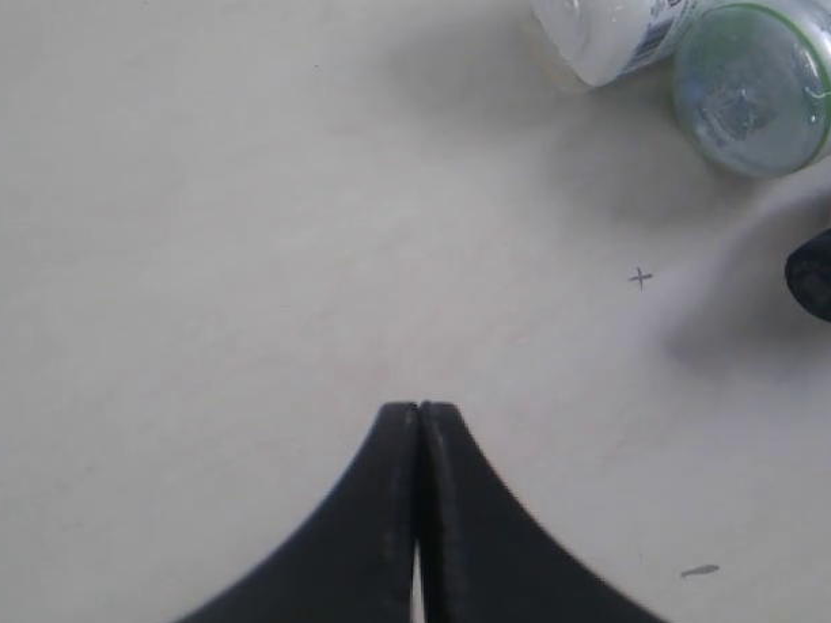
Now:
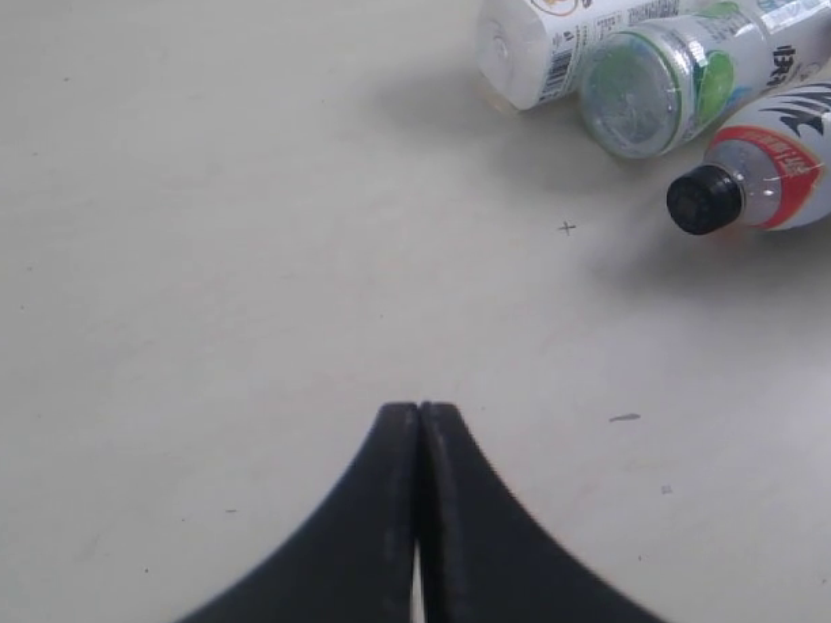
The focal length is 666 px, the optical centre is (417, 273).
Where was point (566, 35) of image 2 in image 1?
[671, 0]
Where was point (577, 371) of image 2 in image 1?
[647, 502]
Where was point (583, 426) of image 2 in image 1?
[650, 584]
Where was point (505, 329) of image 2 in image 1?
[557, 437]
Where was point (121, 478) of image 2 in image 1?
out of view
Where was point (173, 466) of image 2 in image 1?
out of view
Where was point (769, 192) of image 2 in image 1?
out of view
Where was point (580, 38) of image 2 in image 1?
[689, 1]
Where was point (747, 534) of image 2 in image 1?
out of view
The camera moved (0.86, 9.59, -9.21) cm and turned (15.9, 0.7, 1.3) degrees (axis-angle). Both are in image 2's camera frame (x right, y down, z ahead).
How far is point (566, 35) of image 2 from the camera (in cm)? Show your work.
Same point in image 1: (671, 0)
Lens distortion: small
With the camera's turn undone = (671, 0) rotated by (-15.9, -0.7, -1.3) degrees = (641, 194)
Shift in y = 194 - 35 = 159 px
Pixels from centre = 194 - 273 = -79 px
Depth = (focal length · move down - pixels from centre · move ahead) / shift = (666 · 9.59 - (-79) · (-9.21)) / 159 = (6386.94 - 727.59) / 159 = 5659.35 / 159 = 35.6 cm
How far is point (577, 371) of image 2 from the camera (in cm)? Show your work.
Same point in image 1: (647, 502)
Lens distortion: small
With the camera's turn undone = (647, 502) rotated by (-15.9, -0.7, -1.3) degrees = (680, 729)
Shift in y = 729 - 371 = 358 px
Pixels from centre = 729 - 273 = 456 px
Depth = (focal length · move down - pixels from centre · move ahead) / shift = (666 · 9.59 - 456 · (-9.21)) / 358 = (6386.94 - (-4199.76)) / 358 = 10586.7 / 358 = 29.6 cm
